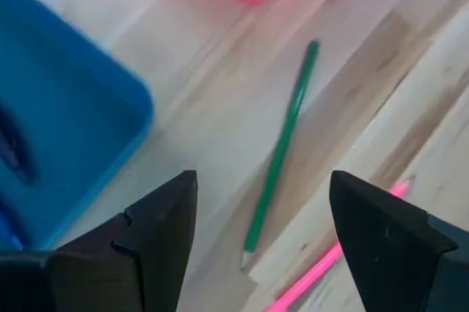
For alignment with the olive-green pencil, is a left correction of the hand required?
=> No.
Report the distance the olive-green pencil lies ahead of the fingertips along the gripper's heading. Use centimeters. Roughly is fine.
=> 13 centimetres.
